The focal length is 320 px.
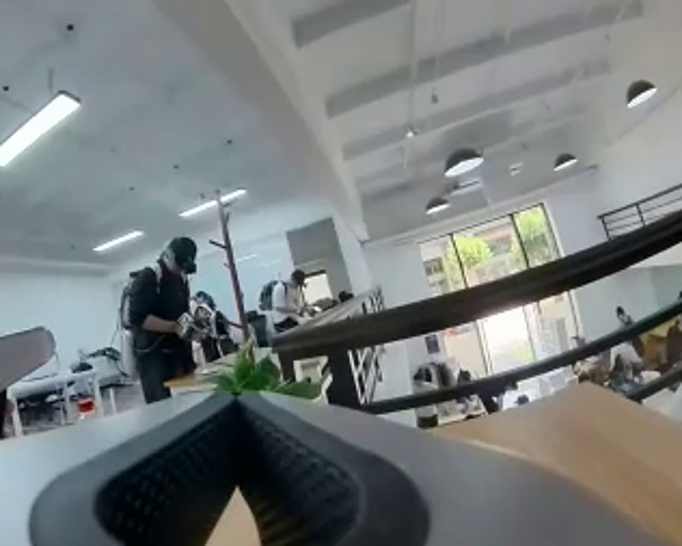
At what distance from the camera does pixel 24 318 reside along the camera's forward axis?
4.166 metres

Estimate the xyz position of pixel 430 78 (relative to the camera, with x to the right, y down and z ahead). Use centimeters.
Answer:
(143.4, -272.6, 438.7)

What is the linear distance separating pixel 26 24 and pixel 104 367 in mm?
6201

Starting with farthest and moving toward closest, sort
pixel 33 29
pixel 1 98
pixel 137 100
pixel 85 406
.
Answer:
pixel 137 100, pixel 1 98, pixel 33 29, pixel 85 406

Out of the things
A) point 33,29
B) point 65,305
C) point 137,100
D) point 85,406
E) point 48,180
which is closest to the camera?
point 85,406

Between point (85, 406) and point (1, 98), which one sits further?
point (1, 98)

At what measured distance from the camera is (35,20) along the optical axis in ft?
4.465

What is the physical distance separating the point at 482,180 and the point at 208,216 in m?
5.951

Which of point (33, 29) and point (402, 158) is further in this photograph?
point (402, 158)

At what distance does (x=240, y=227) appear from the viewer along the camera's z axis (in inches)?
239.90

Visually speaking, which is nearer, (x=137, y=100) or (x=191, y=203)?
(x=137, y=100)

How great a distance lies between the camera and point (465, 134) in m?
6.384

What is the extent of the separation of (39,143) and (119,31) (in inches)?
81.94

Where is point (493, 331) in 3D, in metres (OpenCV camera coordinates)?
(3.706, 1.422, 8.110)

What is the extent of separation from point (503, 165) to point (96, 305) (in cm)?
945.0

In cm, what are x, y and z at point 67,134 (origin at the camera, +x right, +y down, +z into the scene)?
(-329.7, -170.8, 284.7)

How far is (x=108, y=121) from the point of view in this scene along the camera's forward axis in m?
3.017

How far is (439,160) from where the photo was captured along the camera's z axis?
22.863ft

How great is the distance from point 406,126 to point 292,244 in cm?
300.0

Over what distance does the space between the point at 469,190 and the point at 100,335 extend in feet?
28.408

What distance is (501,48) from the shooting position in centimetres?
417.3

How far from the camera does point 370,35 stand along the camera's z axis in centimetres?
338.1

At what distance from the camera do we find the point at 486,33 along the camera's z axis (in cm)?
394.8
